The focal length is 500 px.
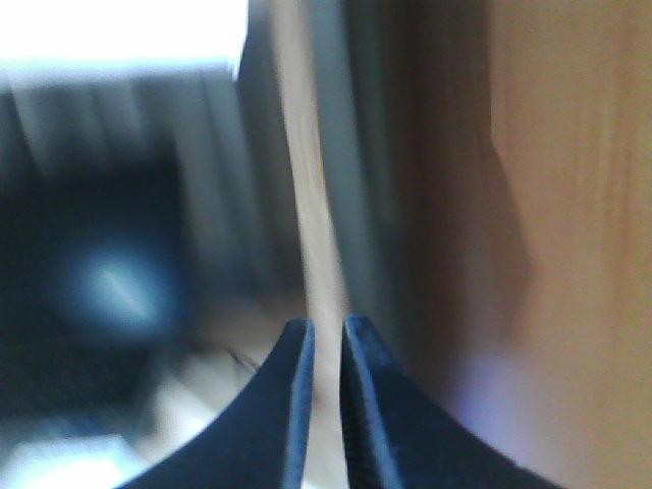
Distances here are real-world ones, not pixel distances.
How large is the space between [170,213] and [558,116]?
0.42 meters

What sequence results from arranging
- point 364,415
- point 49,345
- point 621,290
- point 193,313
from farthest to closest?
point 193,313 → point 49,345 → point 621,290 → point 364,415

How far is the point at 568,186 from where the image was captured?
29.4cm

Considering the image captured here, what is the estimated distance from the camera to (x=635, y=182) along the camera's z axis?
254 mm

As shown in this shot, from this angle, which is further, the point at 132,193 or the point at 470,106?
the point at 132,193

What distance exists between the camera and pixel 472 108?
1.282ft

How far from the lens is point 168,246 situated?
0.57 metres

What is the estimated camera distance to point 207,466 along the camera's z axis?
61 mm

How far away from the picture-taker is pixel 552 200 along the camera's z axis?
311mm

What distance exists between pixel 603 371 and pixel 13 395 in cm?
48.2

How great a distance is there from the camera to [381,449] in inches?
3.17

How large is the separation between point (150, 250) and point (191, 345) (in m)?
0.12

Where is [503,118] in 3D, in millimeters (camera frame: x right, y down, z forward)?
(123, -77, 353)

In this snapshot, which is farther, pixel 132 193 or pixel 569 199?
pixel 132 193

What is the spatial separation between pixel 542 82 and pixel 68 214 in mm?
498

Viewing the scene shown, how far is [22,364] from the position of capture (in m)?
0.52

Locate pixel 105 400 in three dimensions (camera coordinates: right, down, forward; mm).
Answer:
(-192, 149, 437)

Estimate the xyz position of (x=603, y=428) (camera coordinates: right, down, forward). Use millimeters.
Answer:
(163, 118, 300)

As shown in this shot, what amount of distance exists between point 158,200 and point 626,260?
1.547 feet

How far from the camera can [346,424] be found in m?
0.11

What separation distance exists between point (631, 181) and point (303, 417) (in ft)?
0.74

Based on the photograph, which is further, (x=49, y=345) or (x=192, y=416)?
(x=49, y=345)

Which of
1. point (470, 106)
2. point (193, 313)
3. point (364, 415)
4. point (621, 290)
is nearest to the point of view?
point (364, 415)
